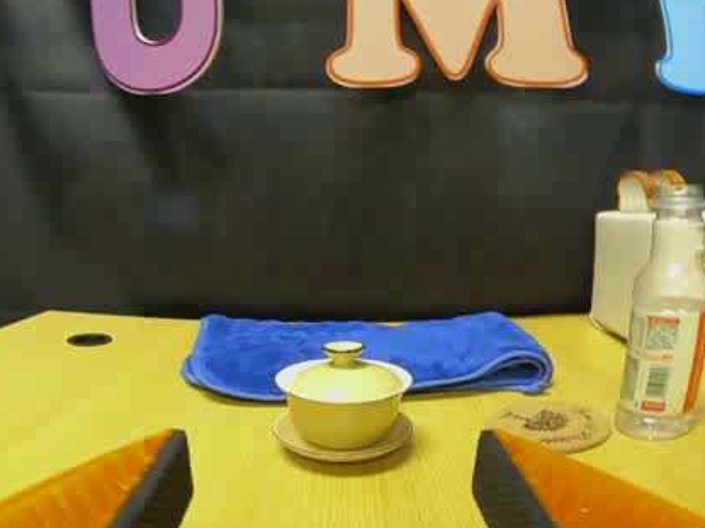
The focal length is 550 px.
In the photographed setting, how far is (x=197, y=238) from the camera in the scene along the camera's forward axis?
26.55 inches

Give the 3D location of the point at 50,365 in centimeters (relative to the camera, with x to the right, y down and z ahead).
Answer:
(-29.4, 12.2, 46.8)

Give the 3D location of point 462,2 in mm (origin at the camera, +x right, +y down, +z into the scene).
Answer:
(144, -371, 603)

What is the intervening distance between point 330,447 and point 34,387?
273mm

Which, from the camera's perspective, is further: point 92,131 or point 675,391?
point 92,131

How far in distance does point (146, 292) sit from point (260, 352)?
29.3 centimetres

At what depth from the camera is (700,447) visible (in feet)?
0.944

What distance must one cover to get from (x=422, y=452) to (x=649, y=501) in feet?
0.802

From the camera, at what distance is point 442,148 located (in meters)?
0.652

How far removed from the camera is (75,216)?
660mm

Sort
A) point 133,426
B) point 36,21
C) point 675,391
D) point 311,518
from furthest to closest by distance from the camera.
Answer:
point 36,21 → point 133,426 → point 675,391 → point 311,518

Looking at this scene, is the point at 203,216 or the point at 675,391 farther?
the point at 203,216

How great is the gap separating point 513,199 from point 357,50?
0.290m

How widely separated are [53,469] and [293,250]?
1.478 ft

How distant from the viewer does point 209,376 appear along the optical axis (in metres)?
0.435

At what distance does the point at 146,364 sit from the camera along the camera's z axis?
19.77 inches

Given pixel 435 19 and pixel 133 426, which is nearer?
pixel 133 426

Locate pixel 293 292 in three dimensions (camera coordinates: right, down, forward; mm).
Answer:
(-76, 43, 696)

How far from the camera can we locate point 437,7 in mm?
603

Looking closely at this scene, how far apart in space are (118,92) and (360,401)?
56.2 centimetres

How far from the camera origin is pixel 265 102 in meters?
0.635

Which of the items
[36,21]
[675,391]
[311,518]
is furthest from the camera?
[36,21]

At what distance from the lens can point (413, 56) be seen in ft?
2.029
